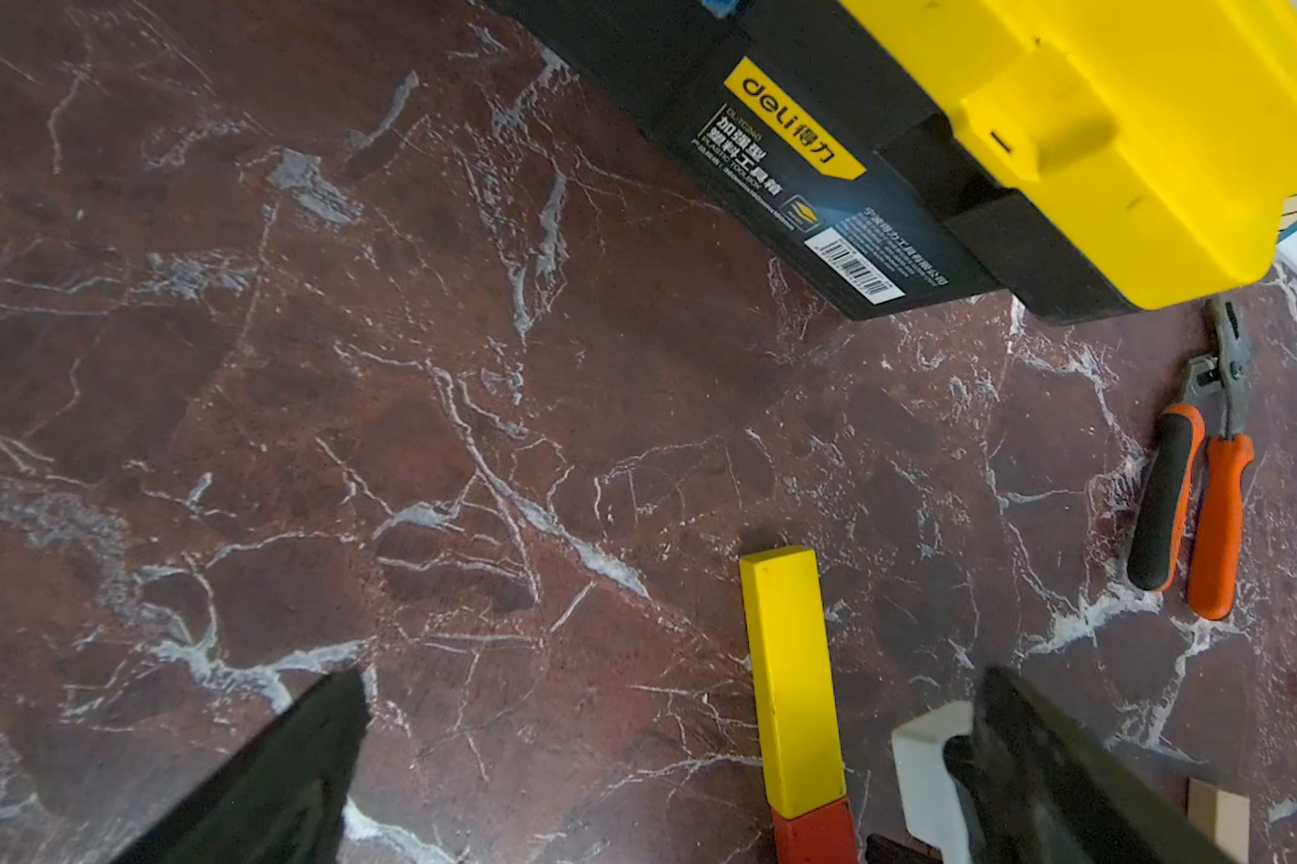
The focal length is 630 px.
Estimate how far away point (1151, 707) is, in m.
0.345
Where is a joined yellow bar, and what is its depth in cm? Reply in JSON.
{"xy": [781, 589], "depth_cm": 25.2}
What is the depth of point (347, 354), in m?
0.218
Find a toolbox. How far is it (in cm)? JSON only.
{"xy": [998, 32], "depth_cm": 13.8}
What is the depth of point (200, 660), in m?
0.190
